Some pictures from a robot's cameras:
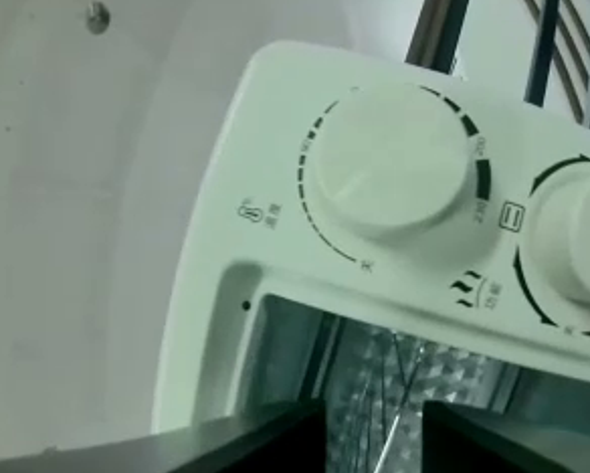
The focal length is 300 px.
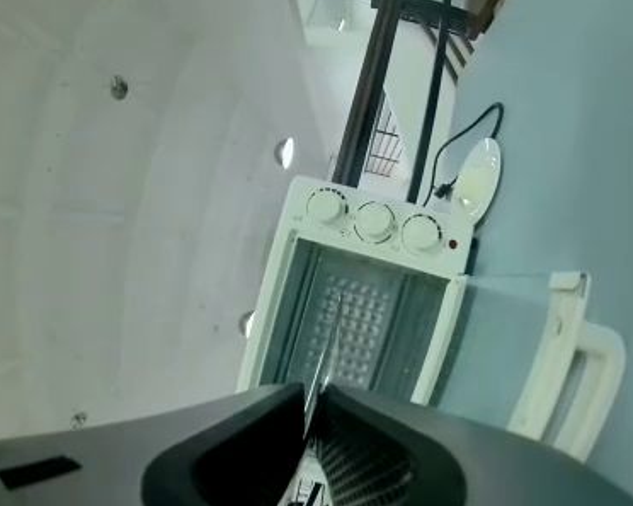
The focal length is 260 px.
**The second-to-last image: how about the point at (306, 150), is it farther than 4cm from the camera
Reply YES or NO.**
YES.

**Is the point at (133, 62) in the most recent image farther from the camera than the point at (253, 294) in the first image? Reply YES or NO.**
YES.

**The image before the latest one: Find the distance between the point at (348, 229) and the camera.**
~7.8cm.

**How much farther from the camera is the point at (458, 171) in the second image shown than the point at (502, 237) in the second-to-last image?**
38.2cm.

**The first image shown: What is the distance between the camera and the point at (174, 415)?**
~9.2cm.

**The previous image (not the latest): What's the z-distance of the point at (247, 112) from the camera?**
~9.1cm.

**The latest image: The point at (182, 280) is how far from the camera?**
~384.2cm.

